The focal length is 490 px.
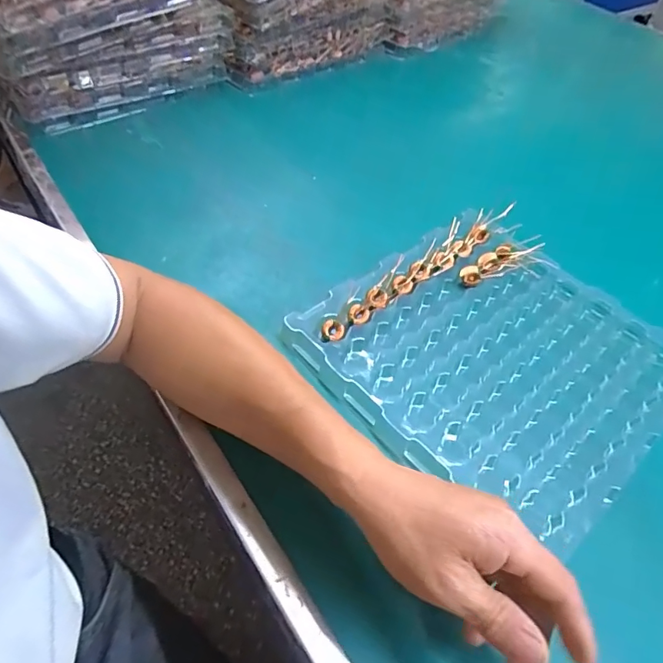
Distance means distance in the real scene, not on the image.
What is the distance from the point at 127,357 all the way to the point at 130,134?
0.42m

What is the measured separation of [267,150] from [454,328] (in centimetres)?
38.2

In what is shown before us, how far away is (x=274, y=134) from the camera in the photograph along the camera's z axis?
705 mm

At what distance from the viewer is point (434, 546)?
260 millimetres

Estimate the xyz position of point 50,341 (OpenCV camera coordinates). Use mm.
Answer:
(-169, 6, 293)

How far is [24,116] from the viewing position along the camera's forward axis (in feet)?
2.04

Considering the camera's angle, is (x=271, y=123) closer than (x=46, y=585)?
No

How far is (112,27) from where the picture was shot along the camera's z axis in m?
0.59

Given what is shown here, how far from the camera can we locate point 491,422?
0.41m

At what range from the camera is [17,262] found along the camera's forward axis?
0.27 metres

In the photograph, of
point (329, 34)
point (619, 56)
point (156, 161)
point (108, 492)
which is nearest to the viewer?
point (156, 161)

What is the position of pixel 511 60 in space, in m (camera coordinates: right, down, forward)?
(0.322, -0.486, 0.874)

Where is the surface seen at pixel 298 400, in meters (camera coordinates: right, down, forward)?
(-0.022, 0.045, 0.321)

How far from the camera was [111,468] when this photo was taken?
3.538ft

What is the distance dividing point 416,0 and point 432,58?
3.92 inches

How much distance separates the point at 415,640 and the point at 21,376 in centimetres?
29.8

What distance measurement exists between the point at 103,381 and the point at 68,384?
7.8 centimetres

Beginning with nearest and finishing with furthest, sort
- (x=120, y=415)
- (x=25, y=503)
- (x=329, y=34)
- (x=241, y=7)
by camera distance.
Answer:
1. (x=25, y=503)
2. (x=241, y=7)
3. (x=329, y=34)
4. (x=120, y=415)

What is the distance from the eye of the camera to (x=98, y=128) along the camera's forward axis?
0.65 m

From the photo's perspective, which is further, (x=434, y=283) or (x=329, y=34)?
(x=329, y=34)

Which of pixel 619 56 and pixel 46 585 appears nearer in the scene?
pixel 46 585

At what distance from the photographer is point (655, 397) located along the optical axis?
43.1 cm

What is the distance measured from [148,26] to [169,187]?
0.23m
